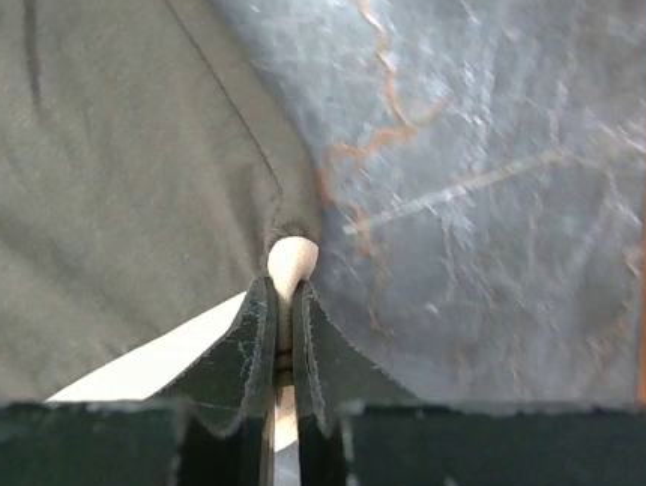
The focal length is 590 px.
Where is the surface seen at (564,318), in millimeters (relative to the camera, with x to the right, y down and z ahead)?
(63, 20, 158)

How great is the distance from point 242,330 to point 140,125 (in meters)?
0.07

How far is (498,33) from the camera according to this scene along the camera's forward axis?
0.14 meters

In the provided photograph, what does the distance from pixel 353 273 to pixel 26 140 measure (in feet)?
0.31

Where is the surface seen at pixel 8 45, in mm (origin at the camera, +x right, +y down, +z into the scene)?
(-82, -51, 146)

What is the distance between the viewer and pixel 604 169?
150 millimetres

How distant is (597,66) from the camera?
14.5 cm

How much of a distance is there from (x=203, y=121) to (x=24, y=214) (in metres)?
0.06

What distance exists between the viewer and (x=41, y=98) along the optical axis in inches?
5.86

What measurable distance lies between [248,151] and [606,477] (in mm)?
127

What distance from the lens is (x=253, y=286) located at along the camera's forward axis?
14.3 centimetres

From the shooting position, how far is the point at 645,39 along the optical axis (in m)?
0.14

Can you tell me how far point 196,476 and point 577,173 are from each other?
136 mm

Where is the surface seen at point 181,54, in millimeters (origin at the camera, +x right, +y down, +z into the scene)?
(-36, -48, 146)

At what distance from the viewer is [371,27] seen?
0.15 m

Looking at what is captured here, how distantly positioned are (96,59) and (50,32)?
0.046ft

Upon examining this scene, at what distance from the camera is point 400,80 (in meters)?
0.15

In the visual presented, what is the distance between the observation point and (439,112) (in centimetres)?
14.9
